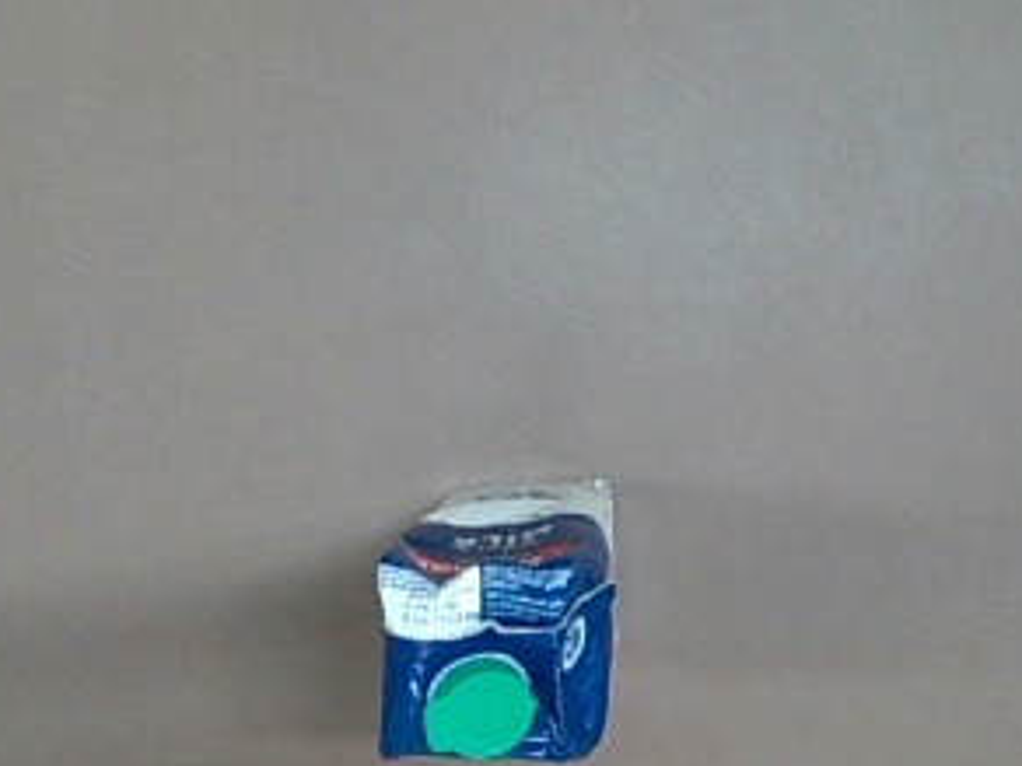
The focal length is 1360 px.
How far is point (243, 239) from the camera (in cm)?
59.8
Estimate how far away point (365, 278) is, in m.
0.600
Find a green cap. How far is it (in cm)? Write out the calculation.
Pixel: (477, 711)
Edge pixels: (425, 706), (537, 706)
Size in the image = 537 - 425 = 112 px
Actual size ≈ 3.5 cm
Distance from the camera = focal length × actual size / size in the image = 1360 × 3.5 / 112 = 42.5 cm
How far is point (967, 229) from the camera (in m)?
0.592
